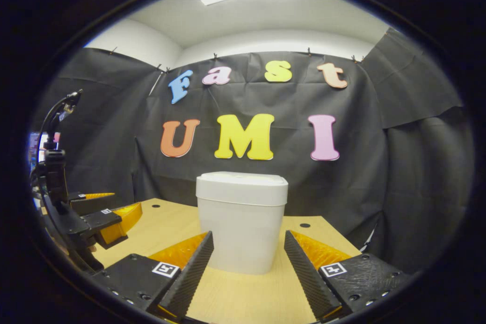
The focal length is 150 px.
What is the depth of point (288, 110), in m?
0.827
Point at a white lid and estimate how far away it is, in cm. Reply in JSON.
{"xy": [243, 188], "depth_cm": 29.6}
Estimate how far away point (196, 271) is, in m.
0.082
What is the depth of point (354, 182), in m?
0.728
